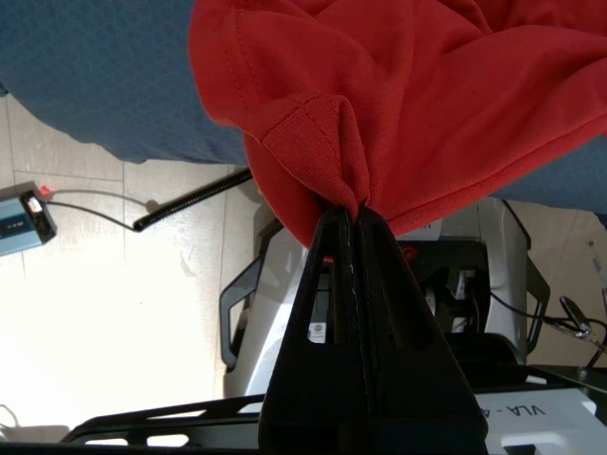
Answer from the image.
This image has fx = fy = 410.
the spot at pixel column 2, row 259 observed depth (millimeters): 757
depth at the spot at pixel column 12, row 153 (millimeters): 691
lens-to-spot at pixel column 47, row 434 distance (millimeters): 969
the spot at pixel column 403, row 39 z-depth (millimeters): 169
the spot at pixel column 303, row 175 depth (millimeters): 130
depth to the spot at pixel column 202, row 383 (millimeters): 929
